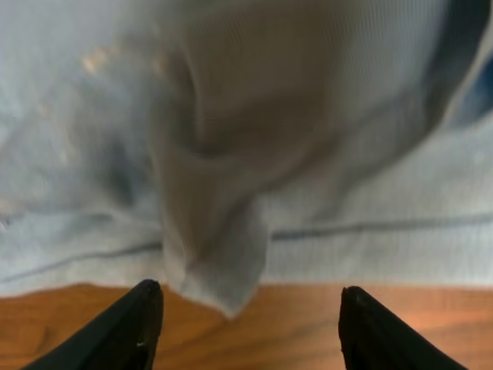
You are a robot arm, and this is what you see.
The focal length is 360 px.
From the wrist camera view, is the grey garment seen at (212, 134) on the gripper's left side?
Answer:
Yes.
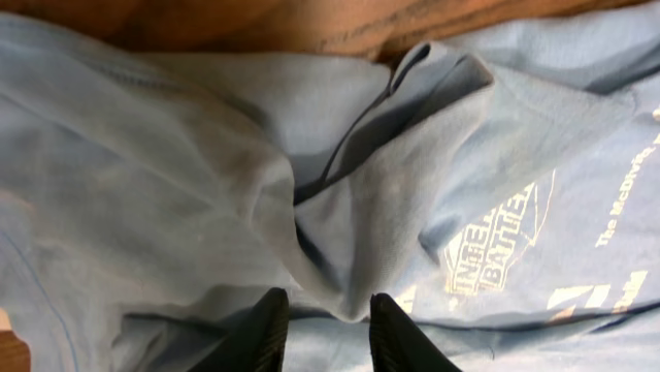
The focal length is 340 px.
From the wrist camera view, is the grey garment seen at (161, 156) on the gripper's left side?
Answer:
Yes.
